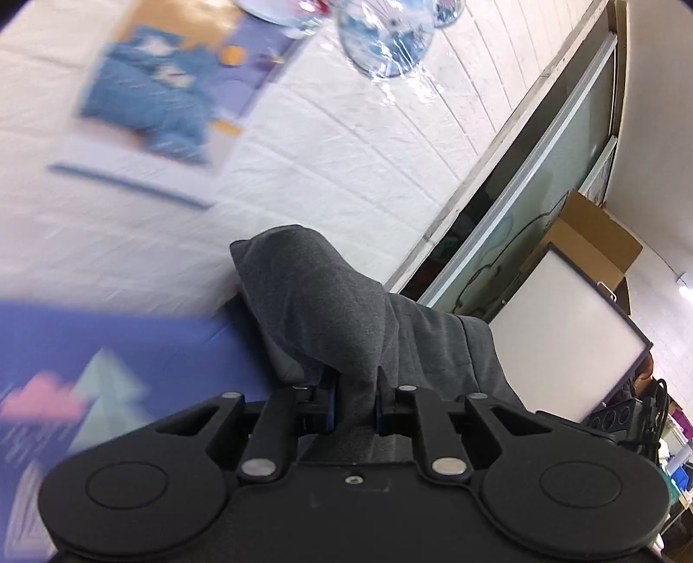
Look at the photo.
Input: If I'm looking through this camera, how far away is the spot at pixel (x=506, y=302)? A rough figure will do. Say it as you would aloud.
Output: one hundred seven centimetres
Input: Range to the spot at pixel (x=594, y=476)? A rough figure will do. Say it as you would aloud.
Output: five centimetres
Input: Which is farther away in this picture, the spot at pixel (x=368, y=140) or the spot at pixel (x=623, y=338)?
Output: the spot at pixel (x=623, y=338)
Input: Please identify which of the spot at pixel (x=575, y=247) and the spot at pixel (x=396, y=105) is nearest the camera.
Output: the spot at pixel (x=396, y=105)
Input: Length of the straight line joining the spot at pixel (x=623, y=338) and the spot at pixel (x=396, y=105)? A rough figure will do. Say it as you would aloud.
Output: ninety-seven centimetres
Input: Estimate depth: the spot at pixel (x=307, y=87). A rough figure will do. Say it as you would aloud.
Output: thirty-one centimetres
